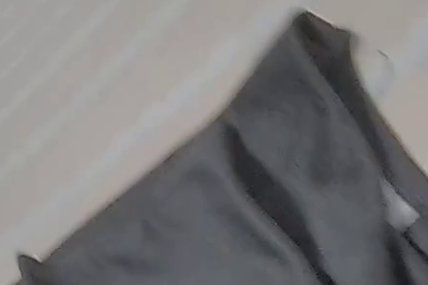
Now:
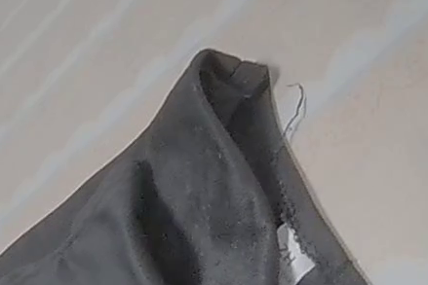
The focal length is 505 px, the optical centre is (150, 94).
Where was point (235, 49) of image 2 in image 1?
[322, 14]
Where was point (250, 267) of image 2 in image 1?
[359, 203]
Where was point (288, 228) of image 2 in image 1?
[386, 174]
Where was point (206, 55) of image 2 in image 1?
[299, 16]
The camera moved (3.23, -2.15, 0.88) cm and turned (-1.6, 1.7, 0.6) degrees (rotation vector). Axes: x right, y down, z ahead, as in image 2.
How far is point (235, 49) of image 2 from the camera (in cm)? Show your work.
Match in image 1: (322, 14)
Lens distortion: too large to triangulate
Depth ~ 22.5 cm
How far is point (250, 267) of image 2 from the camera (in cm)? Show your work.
Match in image 1: (359, 203)
Lens distortion: too large to triangulate
Depth ~ 15.3 cm
